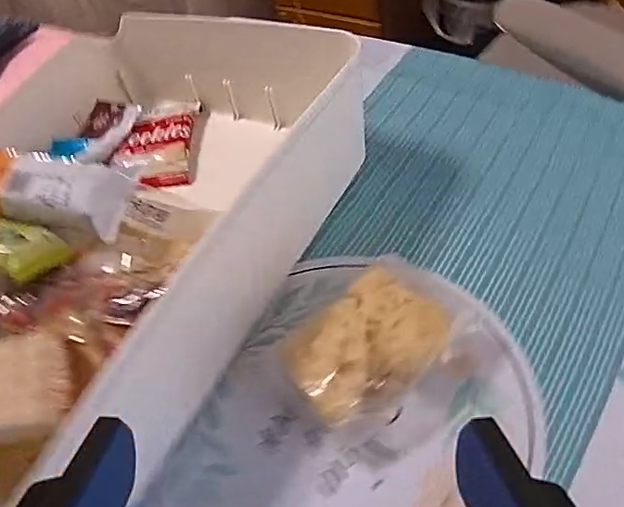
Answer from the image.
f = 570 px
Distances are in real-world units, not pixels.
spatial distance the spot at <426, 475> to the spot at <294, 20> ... 1377 millimetres
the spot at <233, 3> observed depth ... 1442 millimetres
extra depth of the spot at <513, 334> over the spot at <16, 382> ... 58 millimetres
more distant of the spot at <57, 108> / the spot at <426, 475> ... the spot at <57, 108>
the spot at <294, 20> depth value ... 1416 millimetres
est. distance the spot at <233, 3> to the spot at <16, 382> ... 1431 millimetres
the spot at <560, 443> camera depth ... 242 millimetres
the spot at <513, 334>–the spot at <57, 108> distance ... 368 millimetres
